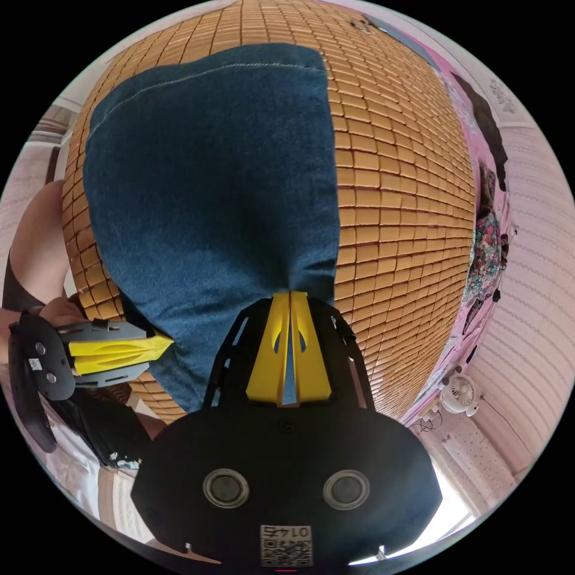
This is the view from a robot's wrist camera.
- depth margin point [198, 384] over point [366, 170]: 3.9 centimetres.
- Distance (point [198, 384], point [347, 411]): 19.3 centimetres.
- point [342, 217] camera range: 14.9 centimetres.
- measured depth of point [320, 433]: 4.1 centimetres.
- d(point [320, 433], point [283, 416]): 1.3 centimetres.
- depth to point [283, 416]: 4.6 centimetres.
- point [308, 415] distance to camera: 4.6 centimetres.
